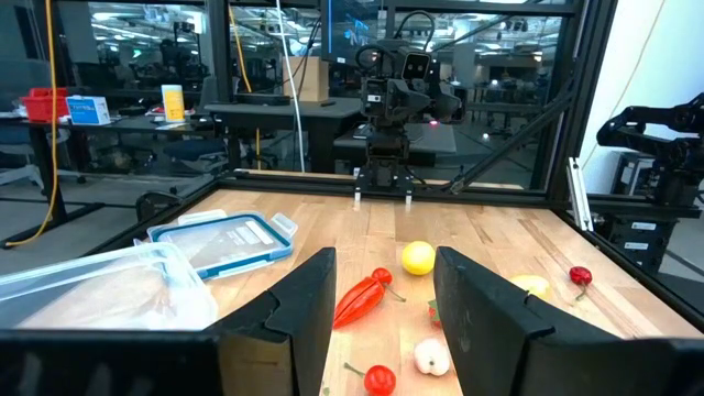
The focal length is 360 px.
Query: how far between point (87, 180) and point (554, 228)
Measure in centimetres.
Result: 430
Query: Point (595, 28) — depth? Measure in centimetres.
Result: 62
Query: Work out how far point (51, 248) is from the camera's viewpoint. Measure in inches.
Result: 89
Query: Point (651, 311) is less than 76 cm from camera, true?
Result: Yes.
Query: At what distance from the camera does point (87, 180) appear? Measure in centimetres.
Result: 361
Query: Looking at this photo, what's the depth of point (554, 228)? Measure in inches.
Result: 26
